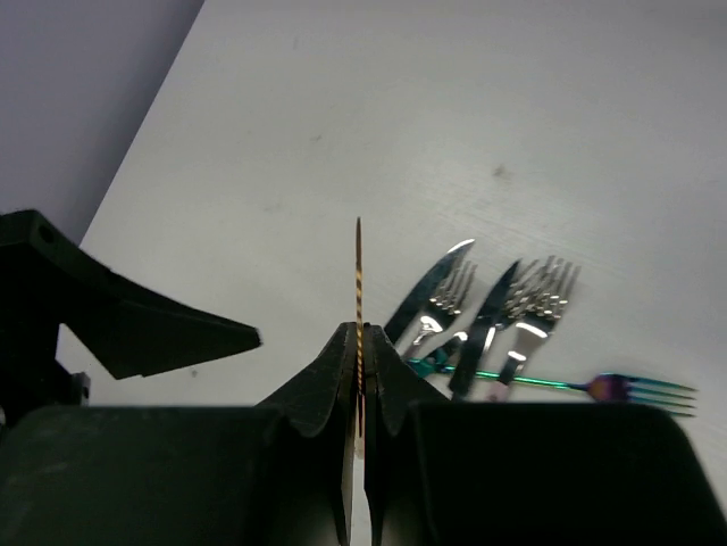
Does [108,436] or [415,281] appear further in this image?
[415,281]

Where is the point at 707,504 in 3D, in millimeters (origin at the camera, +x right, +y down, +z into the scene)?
(23, 15, 29)

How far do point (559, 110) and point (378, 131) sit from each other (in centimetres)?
15.9

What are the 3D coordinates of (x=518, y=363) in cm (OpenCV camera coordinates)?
(11.6, 6.7, 32.7)

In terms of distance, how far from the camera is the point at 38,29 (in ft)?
1.637

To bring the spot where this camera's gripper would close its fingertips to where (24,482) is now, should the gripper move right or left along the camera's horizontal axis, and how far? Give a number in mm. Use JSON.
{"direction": "left", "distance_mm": 23}

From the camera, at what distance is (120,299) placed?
0.198m

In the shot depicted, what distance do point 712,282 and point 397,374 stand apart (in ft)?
0.964

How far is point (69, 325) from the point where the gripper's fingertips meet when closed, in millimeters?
139

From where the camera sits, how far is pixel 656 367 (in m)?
0.292

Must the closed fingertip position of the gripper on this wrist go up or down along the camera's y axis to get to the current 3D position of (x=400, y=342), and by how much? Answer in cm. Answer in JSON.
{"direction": "down", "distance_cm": 3.9}

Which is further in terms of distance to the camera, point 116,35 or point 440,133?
point 116,35

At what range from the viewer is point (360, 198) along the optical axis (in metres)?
0.421

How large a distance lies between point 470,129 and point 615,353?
212mm

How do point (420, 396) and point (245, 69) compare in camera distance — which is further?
point (245, 69)

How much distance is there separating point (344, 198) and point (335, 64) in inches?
6.11

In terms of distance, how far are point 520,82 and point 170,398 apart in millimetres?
456

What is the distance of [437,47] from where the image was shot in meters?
0.420

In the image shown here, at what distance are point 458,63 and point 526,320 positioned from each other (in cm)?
24.1

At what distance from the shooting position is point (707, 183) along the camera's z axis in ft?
0.990

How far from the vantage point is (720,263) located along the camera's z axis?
289 mm

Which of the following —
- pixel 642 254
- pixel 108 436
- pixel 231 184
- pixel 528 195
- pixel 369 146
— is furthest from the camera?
pixel 231 184

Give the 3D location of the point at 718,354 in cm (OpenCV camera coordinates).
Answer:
(22.7, 5.2, 27.9)

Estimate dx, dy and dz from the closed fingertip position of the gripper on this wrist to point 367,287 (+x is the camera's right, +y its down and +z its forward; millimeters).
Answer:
(7, -7, 248)

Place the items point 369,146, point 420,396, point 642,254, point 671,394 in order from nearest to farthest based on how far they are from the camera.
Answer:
point 420,396
point 671,394
point 642,254
point 369,146

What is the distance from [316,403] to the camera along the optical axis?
82mm

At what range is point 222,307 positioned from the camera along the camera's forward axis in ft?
1.526
